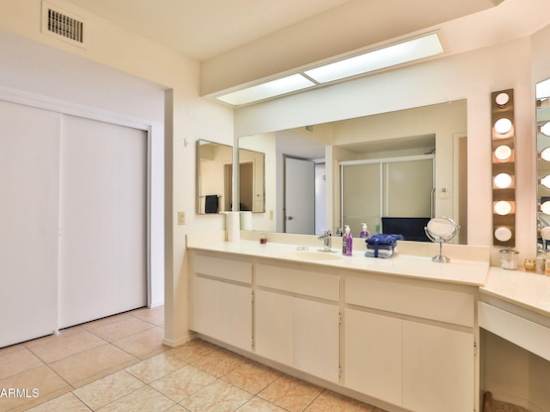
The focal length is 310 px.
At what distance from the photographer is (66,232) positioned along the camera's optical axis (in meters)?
3.17

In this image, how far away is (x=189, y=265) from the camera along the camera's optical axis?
2.78m

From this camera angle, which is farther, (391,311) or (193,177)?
(193,177)

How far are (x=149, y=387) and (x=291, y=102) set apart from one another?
2.49 meters

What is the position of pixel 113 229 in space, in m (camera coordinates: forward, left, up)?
(3.52, 1.82, -0.26)

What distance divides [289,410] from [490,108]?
87.0 inches

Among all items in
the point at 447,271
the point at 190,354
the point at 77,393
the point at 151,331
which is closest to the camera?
the point at 447,271

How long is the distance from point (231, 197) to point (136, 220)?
53.3 inches

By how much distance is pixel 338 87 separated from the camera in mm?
2489

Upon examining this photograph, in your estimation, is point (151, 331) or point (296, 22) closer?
point (296, 22)

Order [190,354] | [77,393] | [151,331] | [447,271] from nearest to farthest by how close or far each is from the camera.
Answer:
[447,271]
[77,393]
[190,354]
[151,331]

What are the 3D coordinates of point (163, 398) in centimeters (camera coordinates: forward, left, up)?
(195, 70, -121)

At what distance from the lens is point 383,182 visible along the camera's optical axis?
89.4 inches

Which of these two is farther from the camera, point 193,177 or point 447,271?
point 193,177

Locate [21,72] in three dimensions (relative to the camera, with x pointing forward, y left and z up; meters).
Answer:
(2.38, 1.91, 1.01)

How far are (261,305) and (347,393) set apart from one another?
791 mm

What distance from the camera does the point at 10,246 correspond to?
2.78 meters

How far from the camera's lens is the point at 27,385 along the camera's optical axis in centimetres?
215

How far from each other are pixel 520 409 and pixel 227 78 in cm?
305

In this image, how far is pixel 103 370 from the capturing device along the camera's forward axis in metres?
2.31

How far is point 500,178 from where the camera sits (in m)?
1.81

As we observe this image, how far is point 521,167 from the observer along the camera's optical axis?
5.84ft

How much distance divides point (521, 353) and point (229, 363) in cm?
193
